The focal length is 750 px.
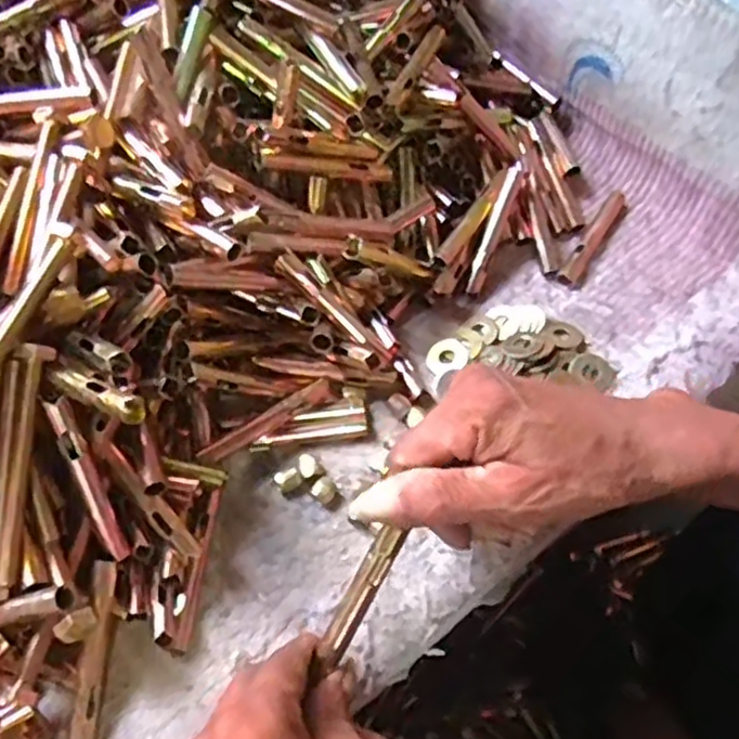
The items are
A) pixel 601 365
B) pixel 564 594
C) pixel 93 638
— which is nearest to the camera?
pixel 93 638

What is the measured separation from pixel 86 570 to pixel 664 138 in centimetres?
42.5

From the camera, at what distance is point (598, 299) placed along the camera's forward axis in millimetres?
478

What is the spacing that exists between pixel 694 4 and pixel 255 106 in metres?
0.269

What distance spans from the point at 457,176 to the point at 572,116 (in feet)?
0.353

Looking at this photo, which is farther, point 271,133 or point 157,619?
point 271,133

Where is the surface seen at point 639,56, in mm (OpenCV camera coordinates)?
(169, -196, 468)

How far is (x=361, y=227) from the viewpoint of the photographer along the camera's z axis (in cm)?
43.9

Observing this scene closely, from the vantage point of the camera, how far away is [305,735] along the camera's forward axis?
26.8 cm

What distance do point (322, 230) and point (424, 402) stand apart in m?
0.116

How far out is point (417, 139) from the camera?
1.609ft

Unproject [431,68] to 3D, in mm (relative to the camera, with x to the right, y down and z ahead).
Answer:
(39, -188, 468)

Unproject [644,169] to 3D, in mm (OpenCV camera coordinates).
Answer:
(187, -136, 509)

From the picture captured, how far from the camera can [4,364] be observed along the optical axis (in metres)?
0.333

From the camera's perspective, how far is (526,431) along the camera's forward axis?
30.8 centimetres

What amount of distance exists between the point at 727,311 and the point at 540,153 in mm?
164

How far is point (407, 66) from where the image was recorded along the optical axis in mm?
480

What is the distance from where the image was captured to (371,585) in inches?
12.64

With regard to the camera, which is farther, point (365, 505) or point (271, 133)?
point (271, 133)

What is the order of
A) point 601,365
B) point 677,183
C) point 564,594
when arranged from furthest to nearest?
point 564,594 > point 677,183 > point 601,365

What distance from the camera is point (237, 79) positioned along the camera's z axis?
44.8 cm

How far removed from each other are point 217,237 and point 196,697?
8.83 inches

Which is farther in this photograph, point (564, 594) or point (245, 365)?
point (564, 594)
